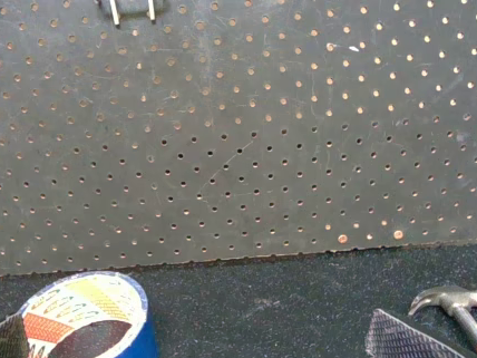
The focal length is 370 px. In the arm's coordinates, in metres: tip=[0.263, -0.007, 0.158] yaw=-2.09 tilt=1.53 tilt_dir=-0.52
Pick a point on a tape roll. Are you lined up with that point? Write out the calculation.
Tape roll: pixel (91, 307)
Spot straight below the gripper: below the image
Gap right in the image ≈ -0.098 m
Gap up in the image ≈ 0.137 m
Image right, in the arm's axes = (cos(yaw), sin(yaw)) = (cos(-2.09), sin(-2.09)) = (-0.496, -0.868)
Image up, in the arm's axes = (-sin(yaw), cos(yaw)) = (0.868, -0.496)
Move = gap right · image right + gap up · image up = -0.098 · (-0.496, -0.868) + 0.137 · (0.868, -0.496) = (0.168, 0.017) m
Target = tip + move = (0.263, -0.007) + (0.168, 0.017) = (0.431, 0.010) m
Length of the move = √(0.168² + 0.017²) = 0.169 m
Lined up (within 0.02 m)? 0.169 ≥ 0.02, so no
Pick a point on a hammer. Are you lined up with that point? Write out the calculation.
Hammer: pixel (453, 297)
Spot straight below the gripper: below the image
Gap right in the image ≈ 0.178 m
Gap up in the image ≈ 0.130 m
Image right, in the arm's axes = (cos(yaw), sin(yaw)) = (cos(-2.09), sin(-2.09)) = (-0.496, -0.868)
Image up, in the arm's axes = (-sin(yaw), cos(yaw)) = (0.868, -0.496)
Move = gap right · image right + gap up · image up = 0.178 · (-0.496, -0.868) + 0.130 · (0.868, -0.496) = (0.025, -0.219) m
Target = tip + move = (0.263, -0.007) + (0.025, -0.219) = (0.288, -0.226) m
Length of the move = √(0.025² + (-0.219)²) = 0.220 m
Lined up (within 0.02 m)? 0.220 ≥ 0.02, so no
